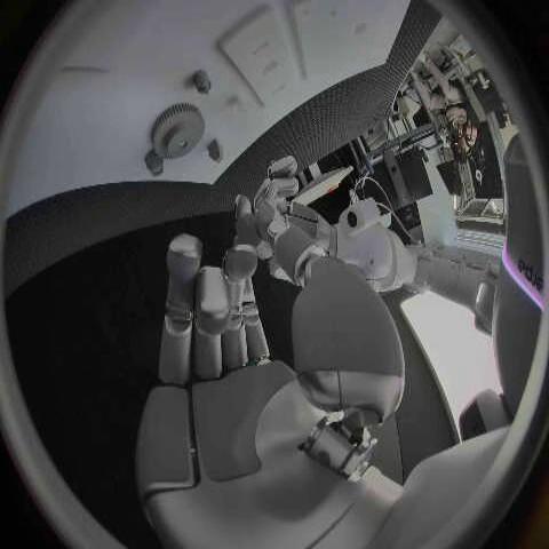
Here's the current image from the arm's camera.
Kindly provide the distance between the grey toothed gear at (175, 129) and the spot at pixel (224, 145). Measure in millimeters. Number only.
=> 109
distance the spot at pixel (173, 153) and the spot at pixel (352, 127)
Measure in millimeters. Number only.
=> 503
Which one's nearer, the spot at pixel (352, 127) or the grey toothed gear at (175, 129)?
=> grey toothed gear at (175, 129)
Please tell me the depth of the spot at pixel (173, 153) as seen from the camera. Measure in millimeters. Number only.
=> 128
